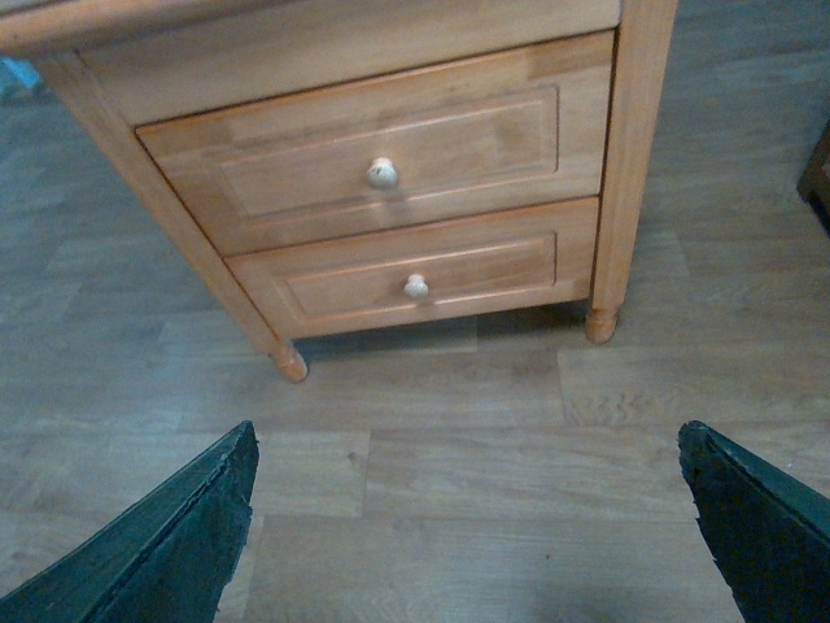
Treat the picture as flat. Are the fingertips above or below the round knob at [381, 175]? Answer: below
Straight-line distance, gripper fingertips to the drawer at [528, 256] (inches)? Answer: ~17.6 in
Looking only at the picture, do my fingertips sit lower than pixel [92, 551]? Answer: no
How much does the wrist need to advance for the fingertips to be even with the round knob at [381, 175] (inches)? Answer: ~13.6 in
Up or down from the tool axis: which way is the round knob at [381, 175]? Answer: down
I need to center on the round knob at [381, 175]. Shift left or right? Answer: left
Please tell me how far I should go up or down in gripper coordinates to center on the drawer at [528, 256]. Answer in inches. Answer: down: 5.5 in
